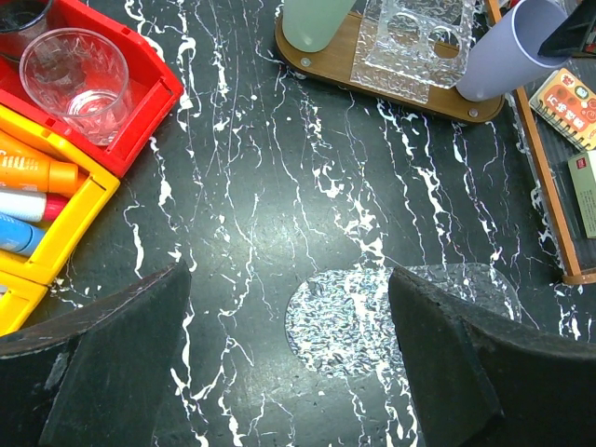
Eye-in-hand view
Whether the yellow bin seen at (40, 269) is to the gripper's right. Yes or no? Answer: No.
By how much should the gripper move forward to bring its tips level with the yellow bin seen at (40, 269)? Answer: 9.6 cm.
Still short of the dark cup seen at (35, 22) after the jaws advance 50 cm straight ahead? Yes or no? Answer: No.
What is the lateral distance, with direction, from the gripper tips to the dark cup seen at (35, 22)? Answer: 20.8 cm to the left.
